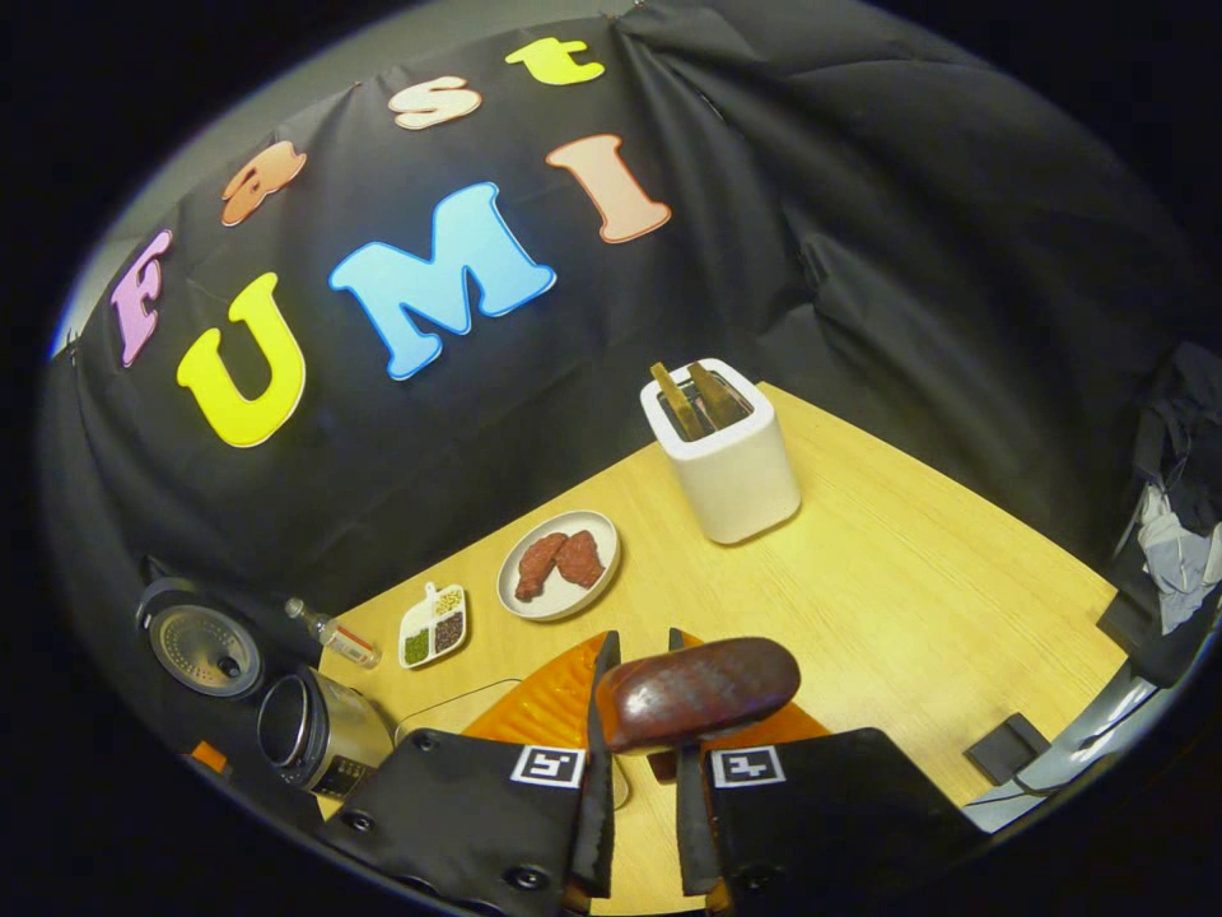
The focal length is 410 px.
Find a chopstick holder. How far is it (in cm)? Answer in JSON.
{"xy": [727, 465], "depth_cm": 41.2}
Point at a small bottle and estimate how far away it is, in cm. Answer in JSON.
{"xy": [335, 633], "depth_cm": 49.8}
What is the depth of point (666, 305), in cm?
82.3
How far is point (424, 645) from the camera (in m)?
0.54
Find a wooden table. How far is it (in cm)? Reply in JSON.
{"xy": [910, 611], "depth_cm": 30.0}
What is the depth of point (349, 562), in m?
0.75
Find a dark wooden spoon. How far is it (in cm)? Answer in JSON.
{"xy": [696, 688], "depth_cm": 7.5}
